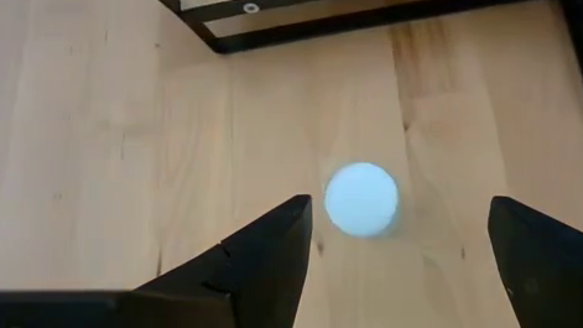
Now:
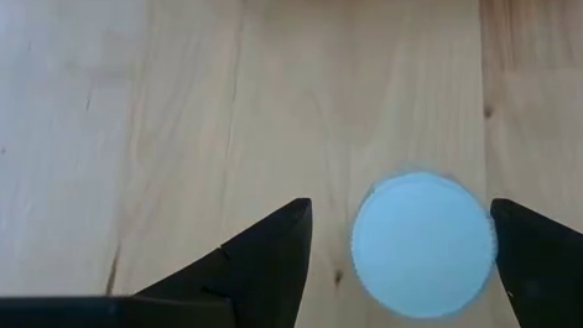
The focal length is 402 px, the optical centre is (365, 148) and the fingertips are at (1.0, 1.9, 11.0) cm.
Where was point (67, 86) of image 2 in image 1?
[101, 140]
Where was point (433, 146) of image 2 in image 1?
[372, 151]
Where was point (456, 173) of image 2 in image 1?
[388, 168]
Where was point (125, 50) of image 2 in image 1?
[144, 109]
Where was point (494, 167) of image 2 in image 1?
[414, 163]
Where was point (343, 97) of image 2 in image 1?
[309, 125]
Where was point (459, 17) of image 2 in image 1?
[380, 65]
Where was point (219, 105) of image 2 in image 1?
[222, 142]
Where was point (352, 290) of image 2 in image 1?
[332, 258]
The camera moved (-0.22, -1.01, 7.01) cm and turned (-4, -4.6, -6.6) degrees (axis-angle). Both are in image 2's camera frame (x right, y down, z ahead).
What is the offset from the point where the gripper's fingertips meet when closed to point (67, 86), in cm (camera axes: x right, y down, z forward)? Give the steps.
Match in image 1: (101, 140)
Lens distortion: small
Without the rotation = (101, 140) rotated by (4, 4.6, 6.6) degrees = (148, 86)
Parallax in x = 148 - 67 = 81 px
Pixels from centre = 148 - 365 = -217 px
Depth = (focal length * move right - pixels from centre * move ahead) / parallax = (402 * (-0.22) - (-217) * 7.01) / 81 = (-88.44 - (-1521.17)) / 81 = 1432.73 / 81 = 17.7 cm
Right of the camera ≈ -13.3 cm
Down from the camera ≈ -2.8 cm
Offset = (right, down, depth) - fingertips = (-13.3, -2.8, 17.7) - (1.0, 1.9, 11.0) = (-14.3, -4.7, 6.7) cm
Would closing now pinch that exact spot? no
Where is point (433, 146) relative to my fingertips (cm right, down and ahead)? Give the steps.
Match in image 1: (372, 151)
Lens distortion: small
Without the rotation = (372, 151) rotated by (4, 4.6, 6.6) degrees = (406, 126)
Parallax in x = 406 - 433 = -27 px
Pixels from centre = 406 - 365 = 41 px
Depth = (focal length * move right - pixels from centre * move ahead) / parallax = (402 * (-0.22) - 41 * 7.01) / (-27) = (-88.44 - 287.41) / (-27) = -375.85 / (-27) = 13.9 cm
Right of the camera = (x - centre x) * depth / focal length = (433 - 365) * 13.9 / 402 = 2.4 cm
Down from the camera = (y - centre y) * depth / focal length = (146 - 148) * 13.9 / 402 = -0.1 cm
Offset = (right, down, depth) - fingertips = (2.4, -0.1, 13.9) - (1.0, 1.9, 11.0) = (1.4, -2.0, 2.9) cm
Would closing now pinch that exact spot? no
